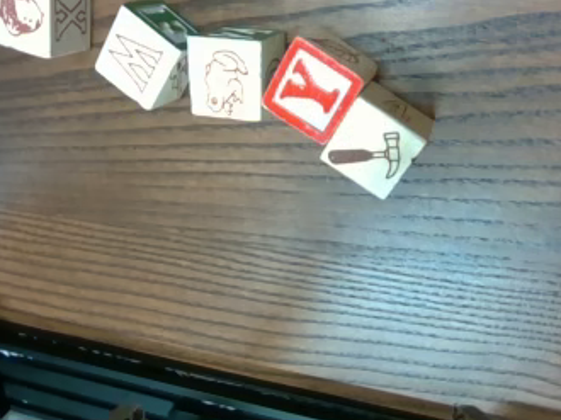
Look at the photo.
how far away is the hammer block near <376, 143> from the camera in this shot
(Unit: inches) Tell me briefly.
8.0 in.
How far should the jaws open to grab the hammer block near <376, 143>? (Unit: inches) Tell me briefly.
Close to 1.2 in.
